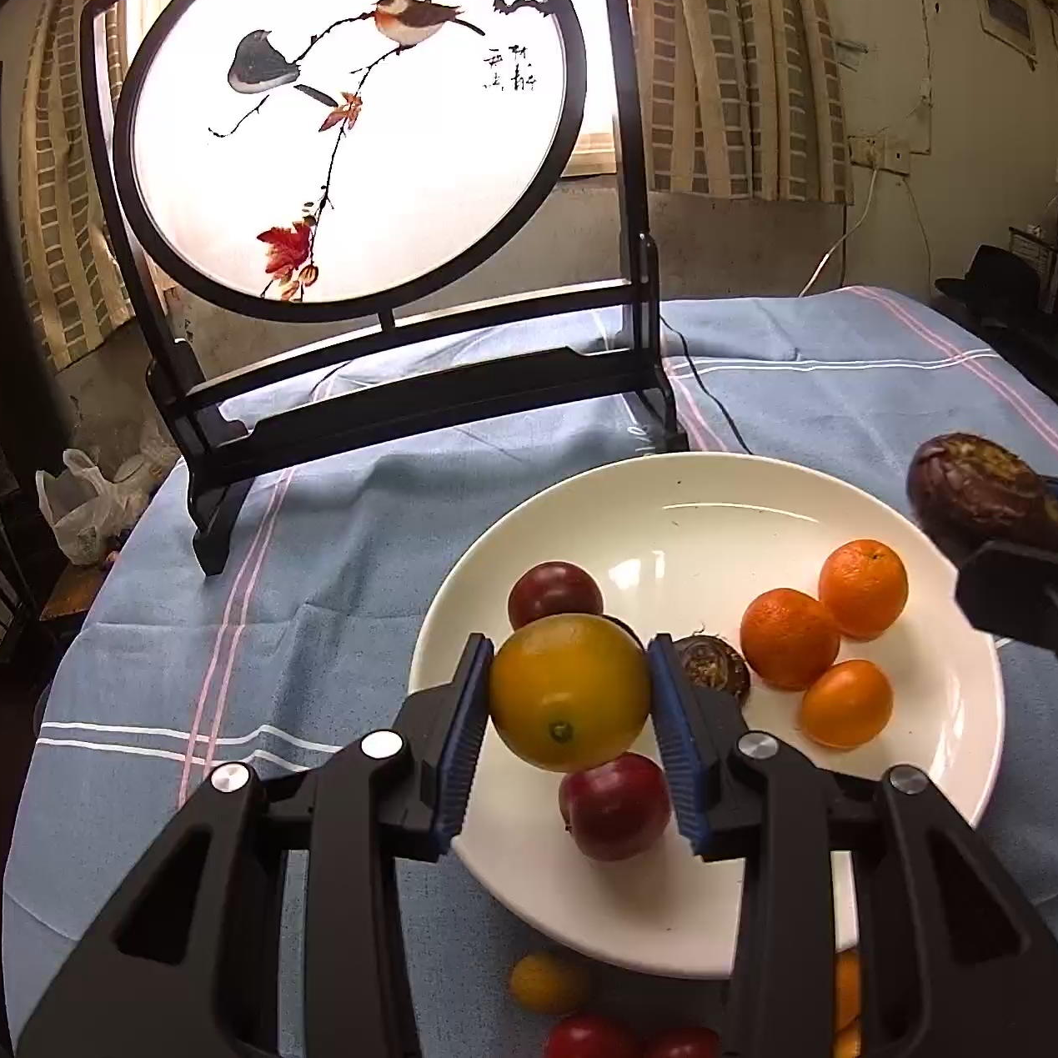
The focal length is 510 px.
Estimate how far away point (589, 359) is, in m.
0.350
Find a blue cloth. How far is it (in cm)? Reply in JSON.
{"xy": [309, 575], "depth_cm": 28.5}
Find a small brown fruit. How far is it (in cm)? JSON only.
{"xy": [714, 663], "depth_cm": 19.1}
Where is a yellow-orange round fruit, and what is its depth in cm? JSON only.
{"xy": [569, 692], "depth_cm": 9.6}
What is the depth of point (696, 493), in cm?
28.6
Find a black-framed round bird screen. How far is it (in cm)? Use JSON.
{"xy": [343, 142], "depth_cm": 21.8}
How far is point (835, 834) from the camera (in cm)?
6.2
